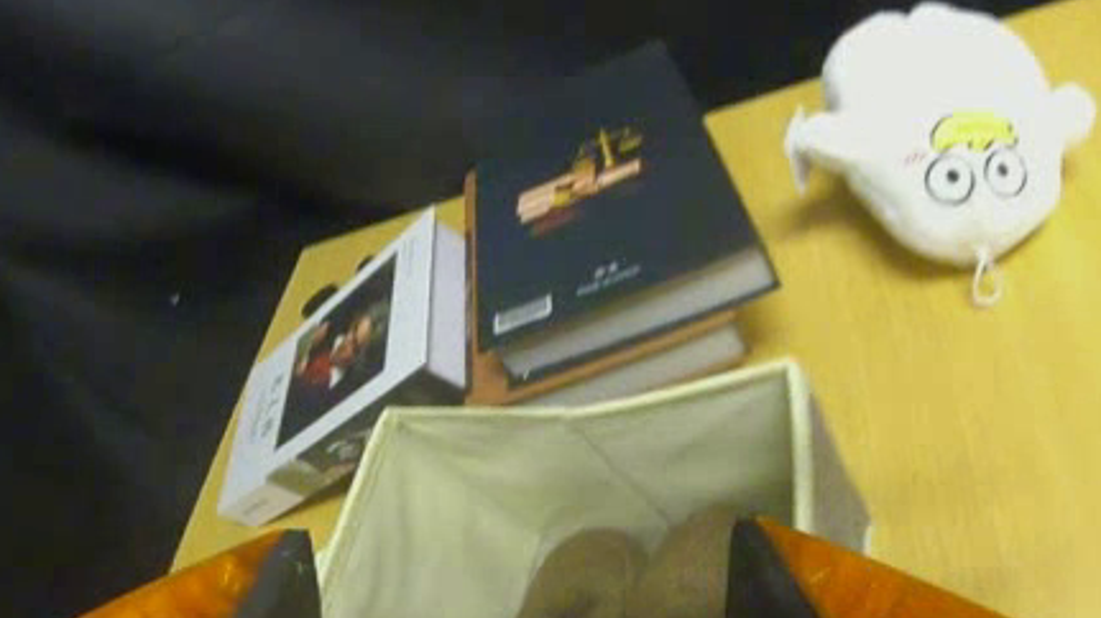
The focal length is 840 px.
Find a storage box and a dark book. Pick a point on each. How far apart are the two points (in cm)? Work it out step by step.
Storage box: at (486, 481), depth ≈ 38.2 cm
Dark book: at (611, 226), depth ≈ 48.4 cm
Difference across the image ≈ 15.4 cm
Depth difference = 48.4 - 38.2 = 10.2 cm
Total distance = sqrt(difference across the image^2 + depth difference^2) = sqrt(15.4^2 + 10.2^2) = 18.5 cm
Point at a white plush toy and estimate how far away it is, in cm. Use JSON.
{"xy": [941, 131], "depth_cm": 43.4}
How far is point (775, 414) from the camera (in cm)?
30.0
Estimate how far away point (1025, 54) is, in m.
0.461
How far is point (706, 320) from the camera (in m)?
0.440
